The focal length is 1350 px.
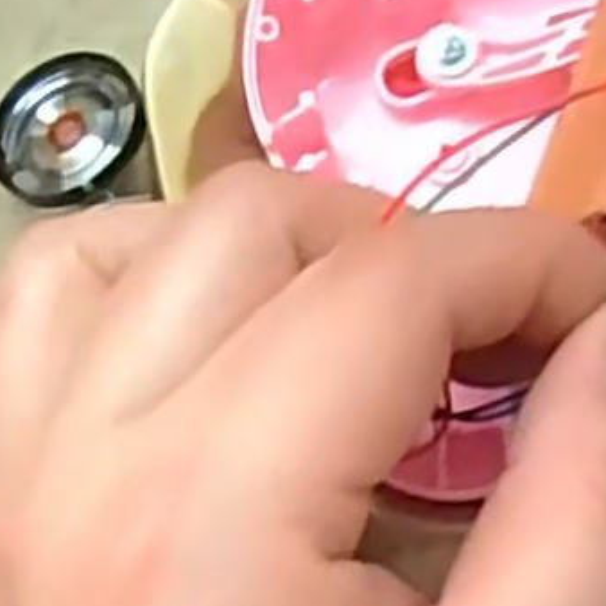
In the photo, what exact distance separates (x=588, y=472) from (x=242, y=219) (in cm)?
4.6

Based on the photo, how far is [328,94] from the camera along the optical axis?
20.2 cm

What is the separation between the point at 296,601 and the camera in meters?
0.127

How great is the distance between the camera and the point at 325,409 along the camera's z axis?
133 mm

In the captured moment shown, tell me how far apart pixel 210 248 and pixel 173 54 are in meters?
0.045

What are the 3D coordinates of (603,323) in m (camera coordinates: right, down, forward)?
(0.034, 0.002, 0.155)

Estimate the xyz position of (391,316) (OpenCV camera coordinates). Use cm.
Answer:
(0.9, 0.1, 13.8)

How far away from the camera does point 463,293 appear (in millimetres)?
146

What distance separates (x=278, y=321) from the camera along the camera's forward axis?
0.140m

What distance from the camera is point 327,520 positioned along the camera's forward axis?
0.131 m

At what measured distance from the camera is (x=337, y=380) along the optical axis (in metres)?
0.135

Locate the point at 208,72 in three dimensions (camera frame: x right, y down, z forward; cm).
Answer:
(-1.3, -3.2, 18.7)

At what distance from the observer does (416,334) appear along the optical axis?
138 mm

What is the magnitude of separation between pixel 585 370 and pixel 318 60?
72 millimetres

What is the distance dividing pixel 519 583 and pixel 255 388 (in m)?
0.035

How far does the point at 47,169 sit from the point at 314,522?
114 mm

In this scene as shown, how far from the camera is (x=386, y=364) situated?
136mm
